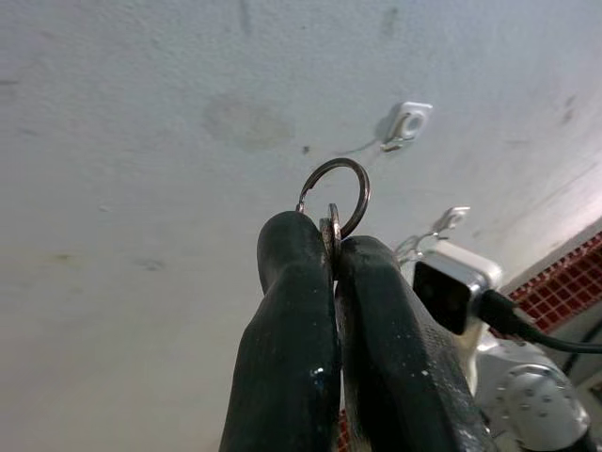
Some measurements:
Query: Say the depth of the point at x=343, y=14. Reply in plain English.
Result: I'd estimate 11.6 inches.
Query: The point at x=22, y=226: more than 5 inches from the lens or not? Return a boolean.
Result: true
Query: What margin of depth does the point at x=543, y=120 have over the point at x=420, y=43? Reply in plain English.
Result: Around 7.3 inches deeper.
